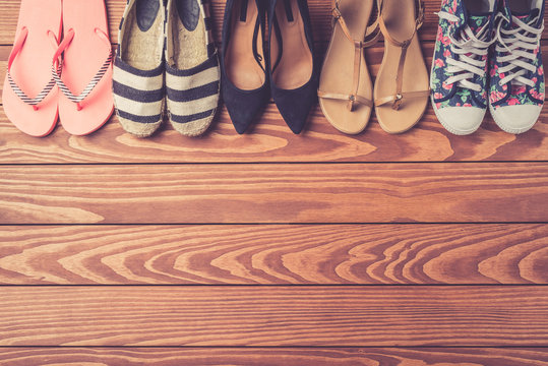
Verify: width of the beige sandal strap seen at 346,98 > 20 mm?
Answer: No
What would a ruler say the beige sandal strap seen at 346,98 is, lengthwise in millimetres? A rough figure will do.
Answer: ~92 mm
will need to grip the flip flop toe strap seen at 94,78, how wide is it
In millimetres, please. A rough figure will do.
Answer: ~86 mm
